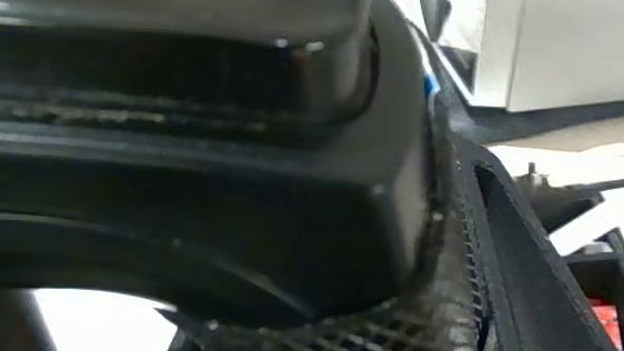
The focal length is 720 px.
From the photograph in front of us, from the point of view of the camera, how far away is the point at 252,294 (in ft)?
0.19

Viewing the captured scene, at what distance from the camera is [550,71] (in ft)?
1.70

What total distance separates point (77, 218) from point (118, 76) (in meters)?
0.01

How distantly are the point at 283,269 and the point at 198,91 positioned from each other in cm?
1.5

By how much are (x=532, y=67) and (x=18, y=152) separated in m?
0.50

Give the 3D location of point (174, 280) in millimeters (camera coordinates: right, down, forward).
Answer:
(-11, 8, 56)

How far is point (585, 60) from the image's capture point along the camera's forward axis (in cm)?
52.0

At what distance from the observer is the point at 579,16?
49.8 centimetres

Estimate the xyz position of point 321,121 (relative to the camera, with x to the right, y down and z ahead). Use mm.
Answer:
(1, -4, 56)

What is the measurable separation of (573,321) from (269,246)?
0.148 feet

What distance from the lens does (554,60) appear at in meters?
0.52

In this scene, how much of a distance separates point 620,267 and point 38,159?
0.33 metres

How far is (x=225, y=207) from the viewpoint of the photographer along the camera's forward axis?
2.11 inches

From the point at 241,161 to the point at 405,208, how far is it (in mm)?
13

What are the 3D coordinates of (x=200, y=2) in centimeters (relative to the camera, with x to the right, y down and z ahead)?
(-0.9, -1.3, 5.6)

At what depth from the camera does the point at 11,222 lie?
5.3 cm

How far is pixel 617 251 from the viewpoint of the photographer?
341 millimetres

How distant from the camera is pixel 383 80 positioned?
6.3cm
